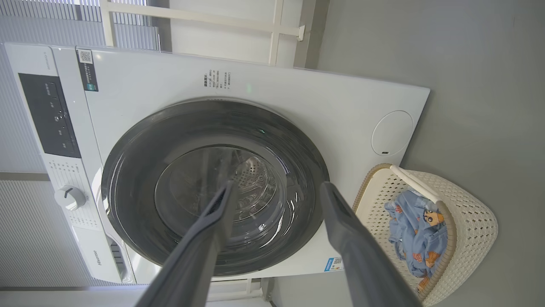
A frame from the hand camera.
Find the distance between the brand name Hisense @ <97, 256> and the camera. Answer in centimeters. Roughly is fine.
around 51 cm

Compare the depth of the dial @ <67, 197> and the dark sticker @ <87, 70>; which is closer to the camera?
the dark sticker

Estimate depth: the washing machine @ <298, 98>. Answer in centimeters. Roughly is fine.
around 41 cm

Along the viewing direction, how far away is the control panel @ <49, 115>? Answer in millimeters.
around 369 mm

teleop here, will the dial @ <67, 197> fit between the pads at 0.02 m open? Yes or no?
no

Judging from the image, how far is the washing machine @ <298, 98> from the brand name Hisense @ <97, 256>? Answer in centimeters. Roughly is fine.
around 61 cm

